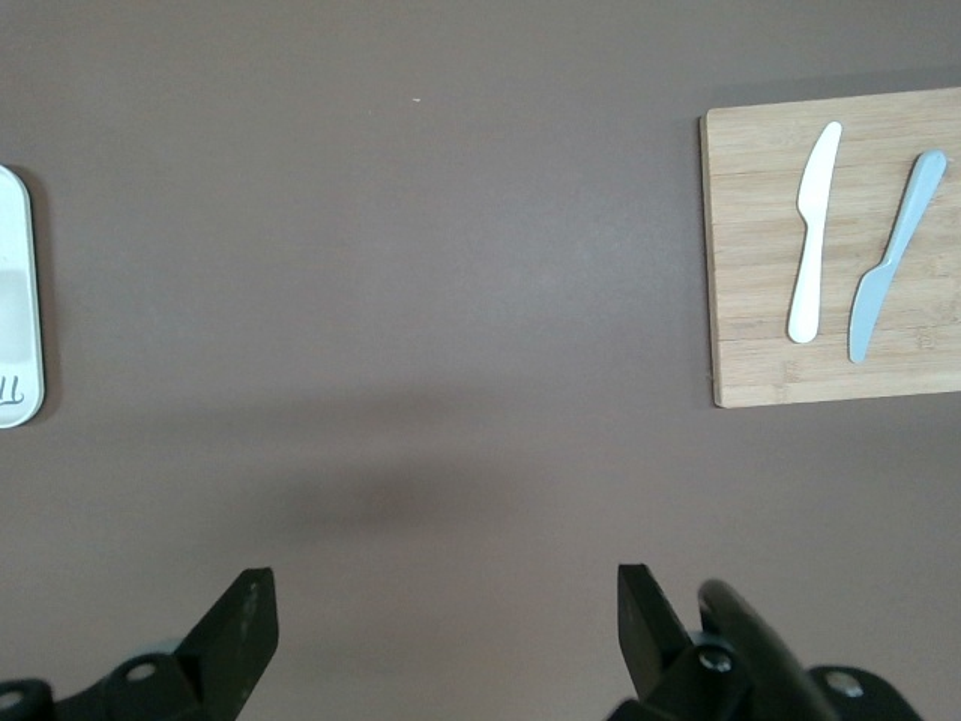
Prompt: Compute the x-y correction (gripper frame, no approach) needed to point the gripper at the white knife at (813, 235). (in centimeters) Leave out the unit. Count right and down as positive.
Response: [27.4, -12.6]

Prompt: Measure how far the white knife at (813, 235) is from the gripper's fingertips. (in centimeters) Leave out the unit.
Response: 42.9

